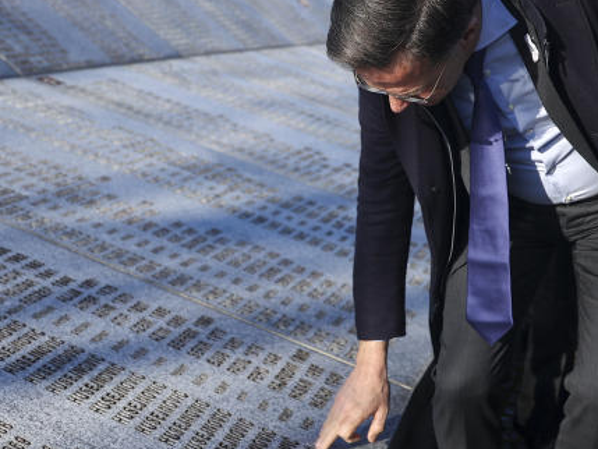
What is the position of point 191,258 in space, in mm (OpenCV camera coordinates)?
(-420, 134, 3493)

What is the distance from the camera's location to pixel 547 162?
7.97ft

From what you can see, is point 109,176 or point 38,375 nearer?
point 38,375

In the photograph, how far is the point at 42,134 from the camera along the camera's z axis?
4553mm

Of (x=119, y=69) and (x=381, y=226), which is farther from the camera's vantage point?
(x=119, y=69)

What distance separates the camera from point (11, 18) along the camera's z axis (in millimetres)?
6062

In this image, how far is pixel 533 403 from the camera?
374cm

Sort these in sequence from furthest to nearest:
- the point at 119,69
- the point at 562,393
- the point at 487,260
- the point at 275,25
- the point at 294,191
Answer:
the point at 275,25 → the point at 119,69 → the point at 294,191 → the point at 562,393 → the point at 487,260

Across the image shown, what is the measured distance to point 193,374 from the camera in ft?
8.95

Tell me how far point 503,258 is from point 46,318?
1415mm

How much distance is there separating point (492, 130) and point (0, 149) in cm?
270

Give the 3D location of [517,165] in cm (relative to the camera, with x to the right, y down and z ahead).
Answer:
(58, -16, 251)

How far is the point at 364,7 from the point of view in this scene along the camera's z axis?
190 centimetres

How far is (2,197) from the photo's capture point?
12.0 feet

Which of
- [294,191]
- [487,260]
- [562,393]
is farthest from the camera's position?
[294,191]

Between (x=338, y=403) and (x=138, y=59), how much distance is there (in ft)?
15.5

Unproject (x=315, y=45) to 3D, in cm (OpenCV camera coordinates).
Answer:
(15, -178, 920)

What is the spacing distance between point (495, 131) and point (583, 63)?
0.82 ft

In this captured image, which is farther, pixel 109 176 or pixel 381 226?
pixel 109 176

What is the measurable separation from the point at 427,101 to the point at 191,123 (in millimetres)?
3328

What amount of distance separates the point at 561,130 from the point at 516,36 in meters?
0.25

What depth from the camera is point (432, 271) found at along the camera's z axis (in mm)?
2524

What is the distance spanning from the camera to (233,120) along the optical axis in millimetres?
5564
